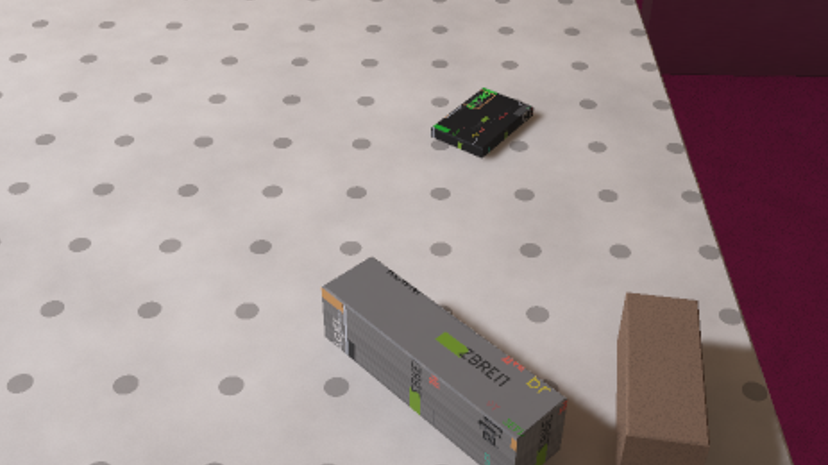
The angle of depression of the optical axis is 40 degrees.
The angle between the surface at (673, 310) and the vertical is 90 degrees.
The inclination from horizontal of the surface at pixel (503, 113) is 0 degrees.
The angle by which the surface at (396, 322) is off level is 0 degrees.
